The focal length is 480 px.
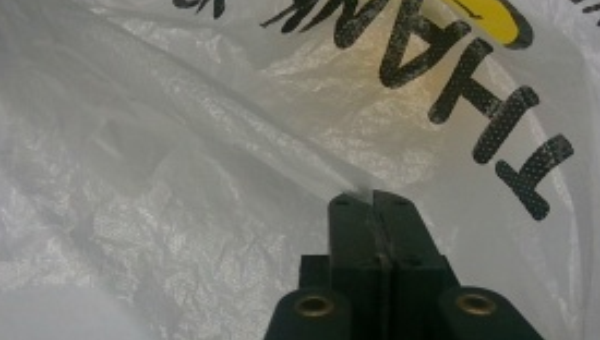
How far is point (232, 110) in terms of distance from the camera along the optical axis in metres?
0.196

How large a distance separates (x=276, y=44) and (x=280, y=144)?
5.5 centimetres

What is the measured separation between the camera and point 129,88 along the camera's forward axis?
20.9 centimetres

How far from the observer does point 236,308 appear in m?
0.166

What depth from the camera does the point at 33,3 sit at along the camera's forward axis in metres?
0.234

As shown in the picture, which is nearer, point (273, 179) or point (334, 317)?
point (334, 317)

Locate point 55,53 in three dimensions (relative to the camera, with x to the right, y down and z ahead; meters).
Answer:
(-0.109, -0.052, 0.221)

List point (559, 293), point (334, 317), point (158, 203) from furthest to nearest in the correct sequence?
point (158, 203), point (559, 293), point (334, 317)

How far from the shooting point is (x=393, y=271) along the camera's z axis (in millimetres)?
79

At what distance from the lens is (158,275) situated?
0.564ft

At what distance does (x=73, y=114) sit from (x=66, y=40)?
1.59 inches

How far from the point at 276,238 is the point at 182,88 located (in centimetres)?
7.8

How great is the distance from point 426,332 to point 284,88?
0.147 meters

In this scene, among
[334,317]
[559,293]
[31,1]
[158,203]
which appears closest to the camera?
[334,317]

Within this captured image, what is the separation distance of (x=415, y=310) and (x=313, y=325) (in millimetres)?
20

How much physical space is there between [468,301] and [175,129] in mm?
153

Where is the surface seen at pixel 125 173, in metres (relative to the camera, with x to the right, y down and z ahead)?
(-0.069, 0.002, 0.193)

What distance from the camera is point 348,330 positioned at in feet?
0.216

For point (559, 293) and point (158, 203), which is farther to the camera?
point (158, 203)

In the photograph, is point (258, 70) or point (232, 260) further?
point (258, 70)

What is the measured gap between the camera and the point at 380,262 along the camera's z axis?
3.22 inches

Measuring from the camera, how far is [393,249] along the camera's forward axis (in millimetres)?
83

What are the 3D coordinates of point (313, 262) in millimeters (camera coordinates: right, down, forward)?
(3, 19, 94)
